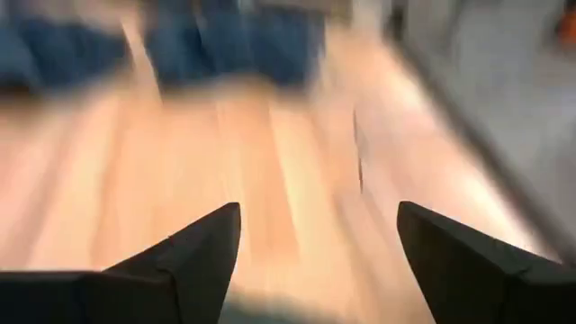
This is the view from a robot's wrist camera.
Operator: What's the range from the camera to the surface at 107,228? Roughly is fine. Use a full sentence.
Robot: Judging by eye, the surface at 107,228 is 26 cm from the camera.
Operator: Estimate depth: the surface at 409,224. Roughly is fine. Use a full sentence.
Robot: From where the picture was taken, the surface at 409,224 is about 10 cm away.
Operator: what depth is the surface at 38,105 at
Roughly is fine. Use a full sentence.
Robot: The estimated depth of the surface at 38,105 from the camera is 34 cm.
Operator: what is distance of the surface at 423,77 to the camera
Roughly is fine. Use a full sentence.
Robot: The range from the camera to the surface at 423,77 is 52 cm.
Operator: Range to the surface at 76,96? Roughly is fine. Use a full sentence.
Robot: From where the picture was taken, the surface at 76,96 is about 36 cm away.
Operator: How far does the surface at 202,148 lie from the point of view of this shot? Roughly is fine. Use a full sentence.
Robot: The distance between the lens and the surface at 202,148 is 34 cm.
